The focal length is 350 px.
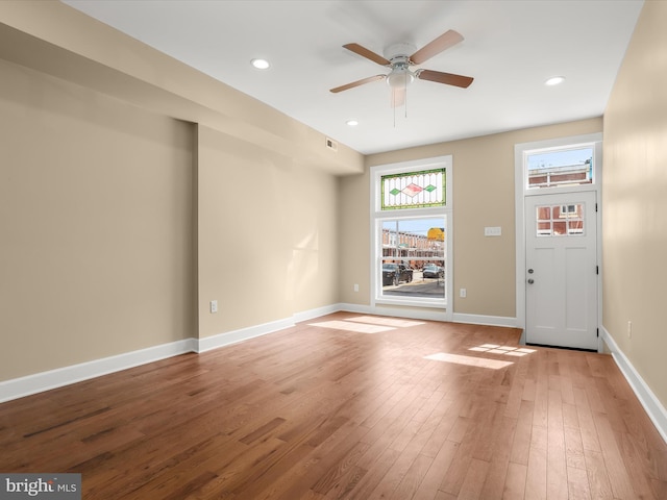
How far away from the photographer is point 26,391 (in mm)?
2705

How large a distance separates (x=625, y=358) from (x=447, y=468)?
7.81 ft

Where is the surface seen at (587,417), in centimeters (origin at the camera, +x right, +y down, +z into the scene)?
(170, 112, 235)

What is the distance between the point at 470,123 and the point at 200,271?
3.96 m

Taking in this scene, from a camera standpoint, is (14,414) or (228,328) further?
(228,328)

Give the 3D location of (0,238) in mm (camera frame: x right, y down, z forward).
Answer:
(-2473, -89, 2609)

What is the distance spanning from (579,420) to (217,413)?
2423mm

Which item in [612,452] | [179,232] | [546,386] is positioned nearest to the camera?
[612,452]

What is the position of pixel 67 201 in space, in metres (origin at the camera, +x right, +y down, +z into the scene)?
(-2.25, -0.41, 2.96)

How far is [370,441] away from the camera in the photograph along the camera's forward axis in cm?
204

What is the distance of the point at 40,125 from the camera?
2.81 metres

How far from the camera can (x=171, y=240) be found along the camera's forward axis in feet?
12.5

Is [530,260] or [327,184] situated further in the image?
[327,184]

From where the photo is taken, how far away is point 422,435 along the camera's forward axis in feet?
6.91

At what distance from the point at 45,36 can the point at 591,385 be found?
4.85 meters

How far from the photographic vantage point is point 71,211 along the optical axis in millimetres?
2986

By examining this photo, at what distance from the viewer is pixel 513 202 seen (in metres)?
5.04

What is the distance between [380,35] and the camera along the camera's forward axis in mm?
2852

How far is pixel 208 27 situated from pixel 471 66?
234cm

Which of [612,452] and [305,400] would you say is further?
[305,400]

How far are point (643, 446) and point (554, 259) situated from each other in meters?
3.15

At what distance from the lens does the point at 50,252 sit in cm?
287

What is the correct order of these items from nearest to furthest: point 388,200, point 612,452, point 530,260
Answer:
point 612,452, point 530,260, point 388,200
